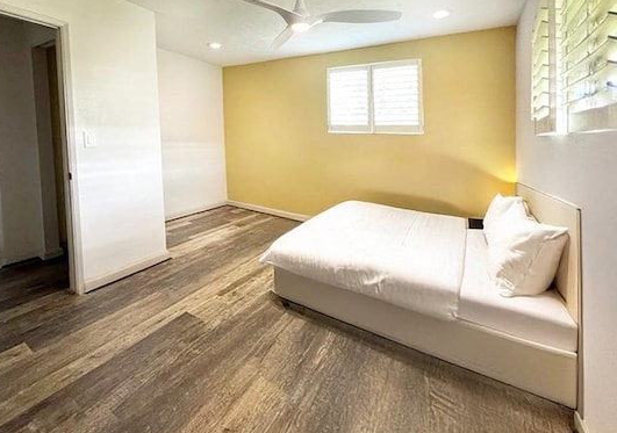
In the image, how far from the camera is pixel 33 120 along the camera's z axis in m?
3.68

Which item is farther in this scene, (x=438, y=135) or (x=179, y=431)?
(x=438, y=135)

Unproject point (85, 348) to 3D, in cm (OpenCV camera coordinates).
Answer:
(-139, 82, 216)

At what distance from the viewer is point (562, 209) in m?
1.91

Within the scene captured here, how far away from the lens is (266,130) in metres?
5.64

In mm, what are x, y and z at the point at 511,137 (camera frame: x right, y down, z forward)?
(2158, -839, 3823)

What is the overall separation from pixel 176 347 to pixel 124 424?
60cm

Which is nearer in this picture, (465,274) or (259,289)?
(465,274)

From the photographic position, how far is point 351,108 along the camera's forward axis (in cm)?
475

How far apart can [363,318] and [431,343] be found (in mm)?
457

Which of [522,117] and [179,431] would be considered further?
[522,117]

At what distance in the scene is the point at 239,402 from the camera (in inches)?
68.4

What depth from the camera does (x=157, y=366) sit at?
2.00 metres

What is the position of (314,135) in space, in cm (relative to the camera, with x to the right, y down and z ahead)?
(8, -118, 515)

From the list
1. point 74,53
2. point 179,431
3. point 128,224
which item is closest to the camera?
point 179,431

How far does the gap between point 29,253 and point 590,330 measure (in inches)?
185

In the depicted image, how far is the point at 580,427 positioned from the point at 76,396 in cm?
236

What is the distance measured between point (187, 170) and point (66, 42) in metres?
2.99

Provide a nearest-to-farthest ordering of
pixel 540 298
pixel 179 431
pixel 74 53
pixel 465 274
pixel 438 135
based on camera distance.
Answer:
1. pixel 179 431
2. pixel 540 298
3. pixel 465 274
4. pixel 74 53
5. pixel 438 135

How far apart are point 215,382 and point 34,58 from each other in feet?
12.9

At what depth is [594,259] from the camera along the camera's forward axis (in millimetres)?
1488

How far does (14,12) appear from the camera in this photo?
2.34m

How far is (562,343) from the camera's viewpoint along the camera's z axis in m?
1.68
